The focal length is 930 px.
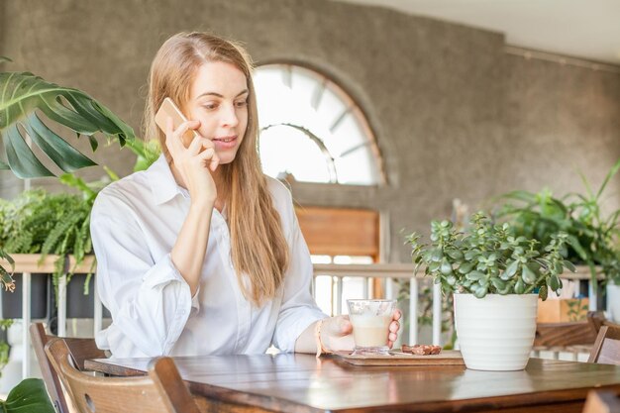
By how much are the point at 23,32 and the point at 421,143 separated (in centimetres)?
432

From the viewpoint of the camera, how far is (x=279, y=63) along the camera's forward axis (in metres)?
8.97

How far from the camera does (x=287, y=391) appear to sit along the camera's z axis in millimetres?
1234

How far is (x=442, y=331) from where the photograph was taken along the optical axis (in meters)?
4.58

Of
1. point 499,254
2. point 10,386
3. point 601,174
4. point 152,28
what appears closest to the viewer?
point 499,254

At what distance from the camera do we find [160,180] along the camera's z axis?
6.75 ft

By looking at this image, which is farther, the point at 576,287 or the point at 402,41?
the point at 402,41

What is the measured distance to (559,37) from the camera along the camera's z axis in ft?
35.5

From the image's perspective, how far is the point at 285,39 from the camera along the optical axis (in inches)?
350

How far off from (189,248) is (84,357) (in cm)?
41

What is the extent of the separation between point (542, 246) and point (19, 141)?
275 centimetres

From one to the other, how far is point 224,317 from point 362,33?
7803 millimetres

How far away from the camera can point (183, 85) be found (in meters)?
2.04

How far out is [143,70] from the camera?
8.05 meters

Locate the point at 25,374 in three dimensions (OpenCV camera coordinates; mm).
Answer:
(-890, 526, 2900)

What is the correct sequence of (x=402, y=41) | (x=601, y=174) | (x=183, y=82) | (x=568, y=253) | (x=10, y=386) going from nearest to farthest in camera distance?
(x=183, y=82) < (x=10, y=386) < (x=568, y=253) < (x=402, y=41) < (x=601, y=174)

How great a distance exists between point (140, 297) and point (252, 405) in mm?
661

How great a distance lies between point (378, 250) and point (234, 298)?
7.80m

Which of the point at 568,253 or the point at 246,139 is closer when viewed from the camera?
the point at 246,139

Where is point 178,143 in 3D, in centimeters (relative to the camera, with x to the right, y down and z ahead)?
(-27, -13, 194)

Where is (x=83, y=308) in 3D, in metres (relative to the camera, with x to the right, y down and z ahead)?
(-0.74, 0.33, 3.04)

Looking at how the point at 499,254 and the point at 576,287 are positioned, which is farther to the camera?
the point at 576,287

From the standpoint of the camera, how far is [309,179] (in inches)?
365
